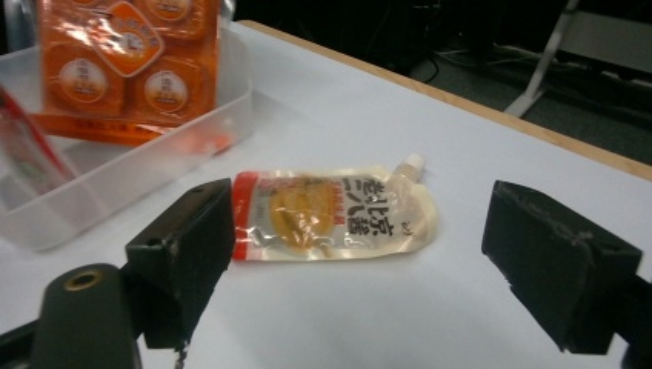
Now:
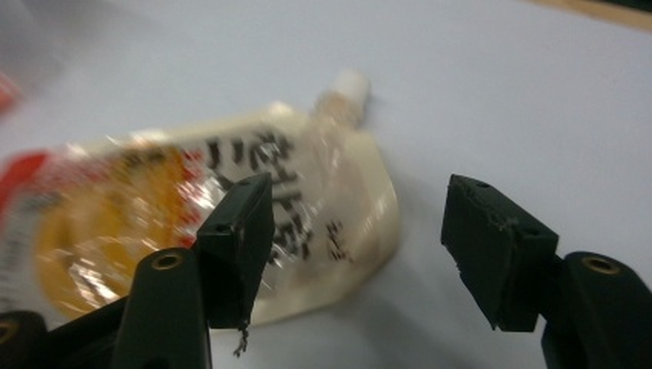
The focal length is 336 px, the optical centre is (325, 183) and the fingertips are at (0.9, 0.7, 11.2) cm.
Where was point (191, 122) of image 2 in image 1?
[327, 169]
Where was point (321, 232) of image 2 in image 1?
[398, 225]
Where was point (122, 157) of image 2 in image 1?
[301, 179]
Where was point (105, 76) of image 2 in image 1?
[277, 138]
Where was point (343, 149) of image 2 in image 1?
[411, 191]
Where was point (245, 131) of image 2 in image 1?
[360, 177]
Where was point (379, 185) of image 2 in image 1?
[428, 208]
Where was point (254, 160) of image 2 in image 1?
[365, 190]
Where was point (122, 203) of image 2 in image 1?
[306, 198]
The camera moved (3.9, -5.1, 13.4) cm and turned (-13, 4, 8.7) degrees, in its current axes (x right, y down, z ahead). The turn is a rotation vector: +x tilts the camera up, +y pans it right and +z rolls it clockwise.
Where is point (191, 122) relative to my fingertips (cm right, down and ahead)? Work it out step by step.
In image 1: (327, 169)
Lens distortion: small
Corrected for the turn = (327, 169) rotated by (13, -4, -8.7) degrees = (295, 92)
Parallax in x = 295 − 191 = 104 px
Pixels from centre = 295 − 325 = -30 px
Depth = (focal length × move right − pixels from centre × move ahead) / parallax = (336 × 3.9 − (-30) × 13.4) / 104 = (1310.4 − (-402)) / 104 = 1712.4 / 104 = 16.5 cm
Right of the camera = (x − centre x) × depth / focal length = (191 − 325) × 16.5 / 336 = -6.6 cm
Down from the camera = (y − centre y) × depth / focal length = (122 − 183) × 16.5 / 336 = -3.0 cm
From the fingertips = (right, down, depth) − fingertips = (-6.6, -3.0, 16.5) − (0.9, 0.7, 11.2) = (-7.5, -3.7, 5.3) cm
Is that point where the fingertips would close? no
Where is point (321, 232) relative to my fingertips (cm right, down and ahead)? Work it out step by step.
In image 1: (398, 225)
Lens distortion: small
Corrected for the turn = (398, 225) rotated by (13, -4, -8.7) degrees = (373, 139)
Parallax in y = 139 − 232 = -93 px
Pixels from centre = 139 − 183 = -44 px
Depth = (focal length × move down − pixels from centre × move ahead) / parallax = (336 × (-5.1) − (-44) × 13.4) / (-93) = (-1713.6 − (-589.6)) / (-93) = -1124 / (-93) = 12.1 cm
Right of the camera = (x − centre x) × depth / focal length = (321 − 325) × 12.1 / 336 = -0.1 cm
Down from the camera = (y − centre y) × depth / focal length = (232 − 183) × 12.1 / 336 = 1.8 cm
From the fingertips = (right, down, depth) − fingertips = (-0.1, 1.8, 12.1) − (0.9, 0.7, 11.2) = (-1.0, 1.1, 0.9) cm
Is that point where the fingertips would close? maybe
